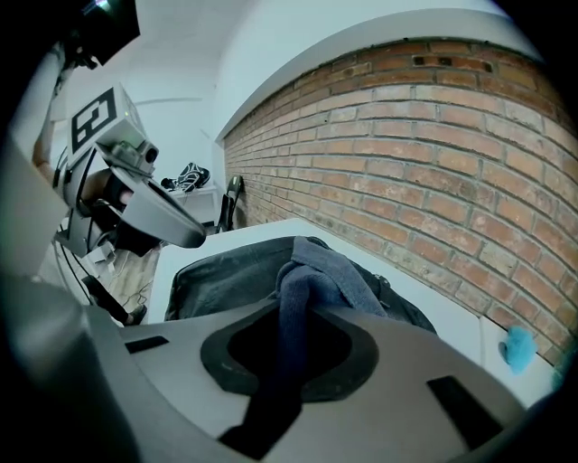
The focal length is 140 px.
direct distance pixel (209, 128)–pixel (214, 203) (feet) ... 3.9
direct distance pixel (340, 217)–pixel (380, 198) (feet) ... 0.5
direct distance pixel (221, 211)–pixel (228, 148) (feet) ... 2.9
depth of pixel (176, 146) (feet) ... 4.7
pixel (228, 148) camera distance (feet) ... 5.2
